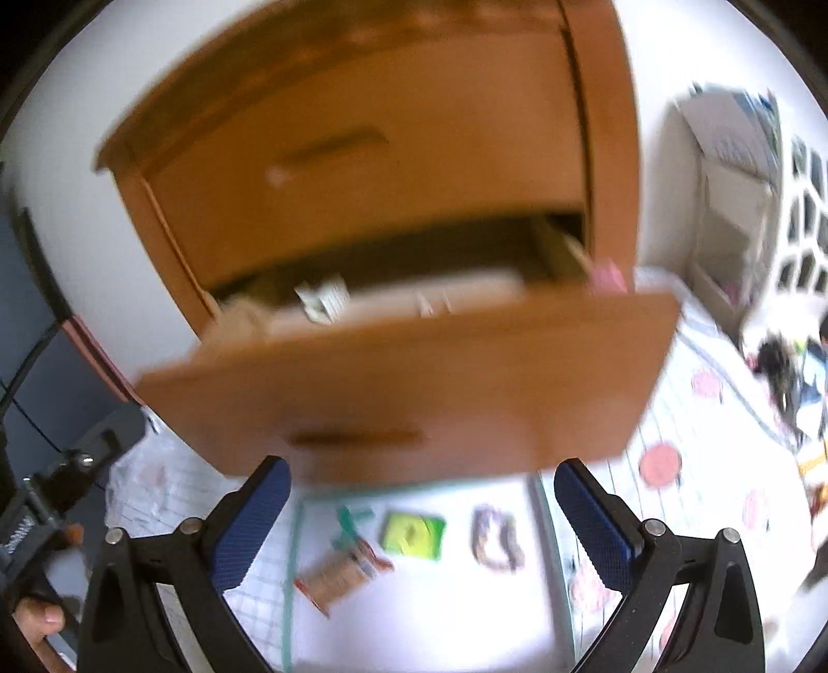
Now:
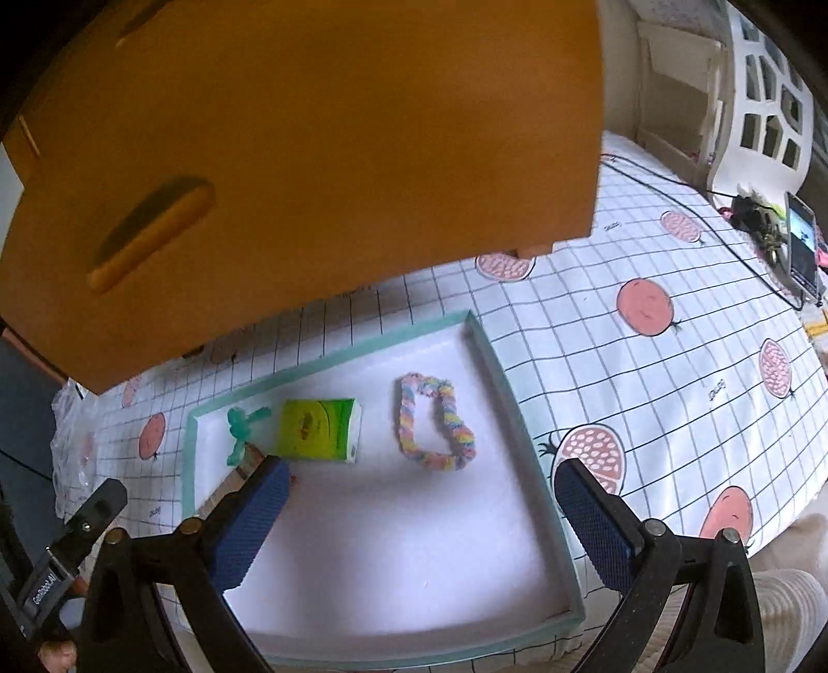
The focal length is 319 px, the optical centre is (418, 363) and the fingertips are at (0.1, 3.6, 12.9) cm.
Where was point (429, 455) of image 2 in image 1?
[493, 562]
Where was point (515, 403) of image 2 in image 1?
[554, 534]
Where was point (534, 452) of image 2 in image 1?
[561, 565]
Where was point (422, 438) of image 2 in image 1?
[491, 551]
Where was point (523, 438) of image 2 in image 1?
[555, 556]
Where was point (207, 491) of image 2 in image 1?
[308, 561]
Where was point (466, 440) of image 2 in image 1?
[519, 557]
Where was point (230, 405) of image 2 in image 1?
[338, 502]
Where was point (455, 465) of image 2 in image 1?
[510, 571]
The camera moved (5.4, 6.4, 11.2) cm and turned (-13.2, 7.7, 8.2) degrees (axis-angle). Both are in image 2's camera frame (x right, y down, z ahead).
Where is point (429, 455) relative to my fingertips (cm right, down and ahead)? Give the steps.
Match in image 1: (493, 562)
Lens distortion: too large to triangulate
Estimated depth ≈ 21.5 cm
Right of the camera ≈ 0.7 cm
Down from the camera ≈ 6.4 cm
Offset = (right, down, depth) − fingertips = (0.7, 6.4, 21.5) − (0.1, 3.6, 12.9) = (0.6, 2.8, 8.6) cm
Would the fingertips close on that exact spot? no
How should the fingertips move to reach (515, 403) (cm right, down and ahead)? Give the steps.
Match in image 1: (554, 534)
Lens distortion: too large to triangulate
Estimated depth ≈ 20.1 cm
Right of the camera ≈ 6.3 cm
Down from the camera ≈ 2.6 cm
Offset = (right, down, depth) − fingertips = (6.3, 2.6, 20.1) − (0.1, 3.6, 12.9) = (6.2, -1.0, 7.2) cm
Would the fingertips close on that exact spot? no
